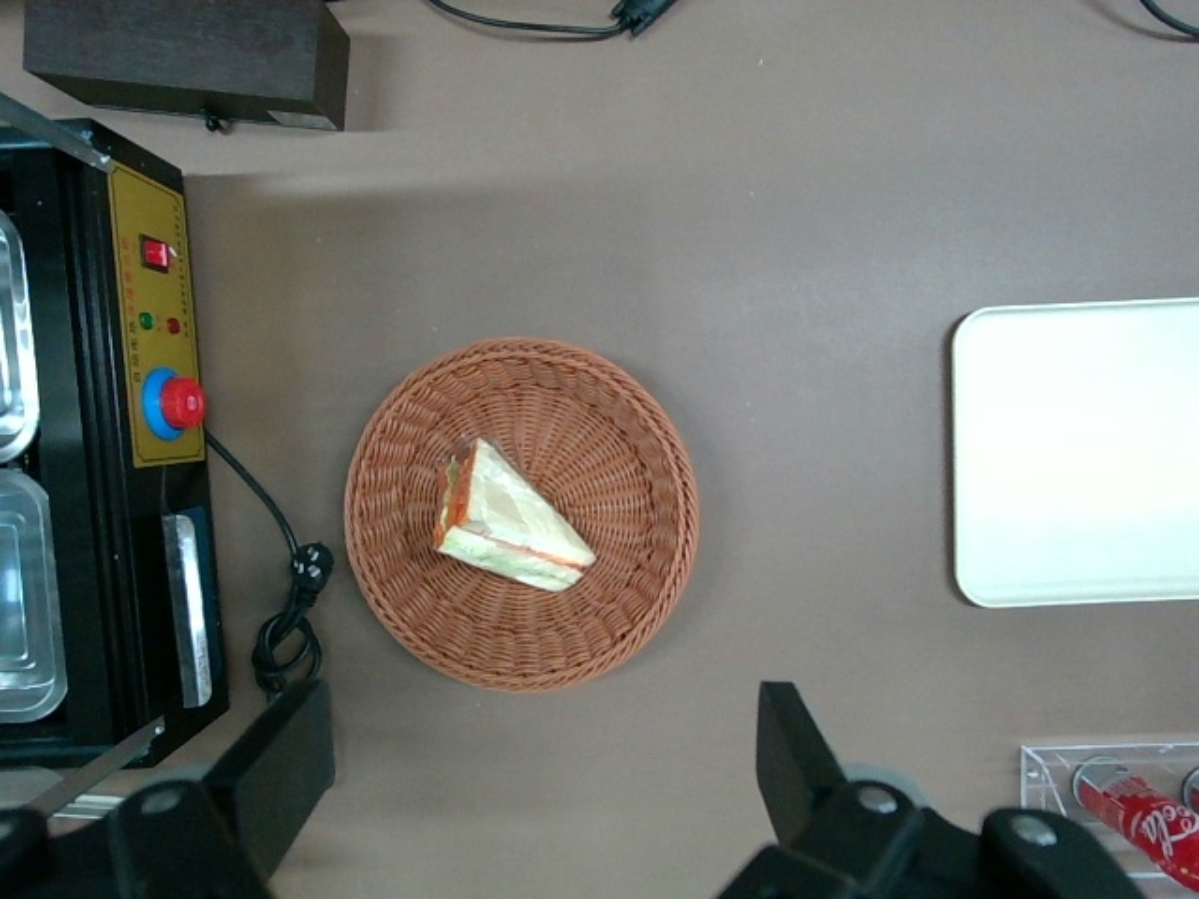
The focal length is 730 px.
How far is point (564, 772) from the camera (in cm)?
66.4
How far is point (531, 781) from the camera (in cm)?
66.5
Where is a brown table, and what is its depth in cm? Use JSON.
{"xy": [804, 206], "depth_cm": 63.1}
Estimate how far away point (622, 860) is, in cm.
66.8
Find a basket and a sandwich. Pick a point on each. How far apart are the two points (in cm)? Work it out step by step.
Basket: pixel (401, 574), depth ≈ 62.9 cm
Sandwich: pixel (504, 521), depth ≈ 54.6 cm
Difference in the image plane ≈ 11.4 cm
Depth difference = 62.9 − 54.6 = 8.3 cm
Straight-line distance = √(difference in the image plane² + depth difference²) = √(11.4² + 8.3²) = 14.1 cm
